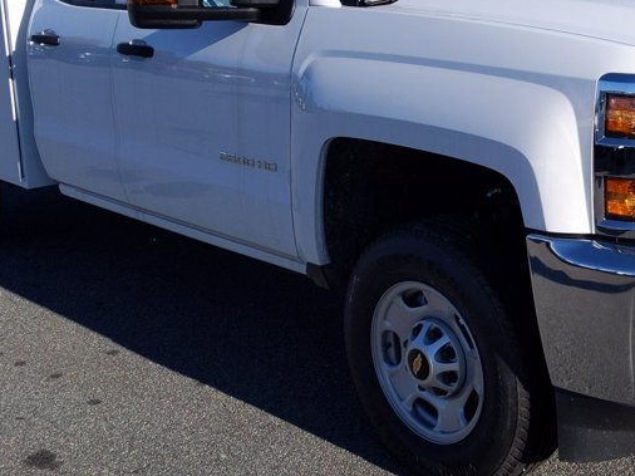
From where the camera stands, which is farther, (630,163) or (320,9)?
(320,9)

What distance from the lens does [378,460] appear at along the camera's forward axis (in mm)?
3732

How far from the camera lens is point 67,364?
4729mm

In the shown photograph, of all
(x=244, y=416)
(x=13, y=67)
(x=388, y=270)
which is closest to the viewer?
(x=388, y=270)

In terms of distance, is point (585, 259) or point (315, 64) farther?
point (315, 64)

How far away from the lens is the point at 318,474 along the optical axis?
3.65m

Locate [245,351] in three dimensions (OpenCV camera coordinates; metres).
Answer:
(-0.30, 0.47, 4.76)

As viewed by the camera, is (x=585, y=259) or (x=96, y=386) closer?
(x=585, y=259)

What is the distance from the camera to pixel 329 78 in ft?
11.6

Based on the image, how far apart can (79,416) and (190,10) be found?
1557 millimetres

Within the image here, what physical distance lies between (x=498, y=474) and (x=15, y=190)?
220 inches

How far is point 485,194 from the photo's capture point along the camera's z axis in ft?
11.6

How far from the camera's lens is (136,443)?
13.0 ft

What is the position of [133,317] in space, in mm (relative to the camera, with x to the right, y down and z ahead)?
(-844, 360, 5270)

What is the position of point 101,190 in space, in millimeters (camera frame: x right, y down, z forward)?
(-948, -215, 4979)

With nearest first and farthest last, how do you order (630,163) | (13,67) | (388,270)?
1. (630,163)
2. (388,270)
3. (13,67)

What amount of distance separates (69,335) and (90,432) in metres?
1.07

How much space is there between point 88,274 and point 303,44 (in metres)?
2.69

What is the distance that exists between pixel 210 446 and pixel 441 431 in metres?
0.85

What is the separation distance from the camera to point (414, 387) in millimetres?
3557

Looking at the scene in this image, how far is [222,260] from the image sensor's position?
610 centimetres

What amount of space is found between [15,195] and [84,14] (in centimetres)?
329

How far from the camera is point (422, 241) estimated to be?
3308mm
